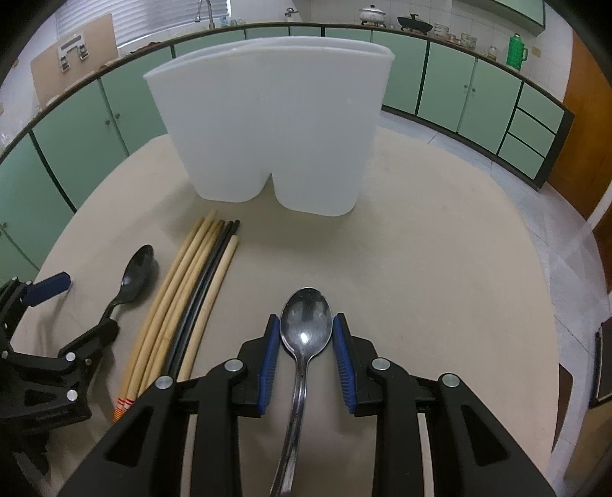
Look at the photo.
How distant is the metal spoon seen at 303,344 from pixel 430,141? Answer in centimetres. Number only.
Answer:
173.0
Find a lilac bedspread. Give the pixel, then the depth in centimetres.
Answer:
Not in the image
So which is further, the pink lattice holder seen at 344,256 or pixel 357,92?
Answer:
No pink lattice holder visible
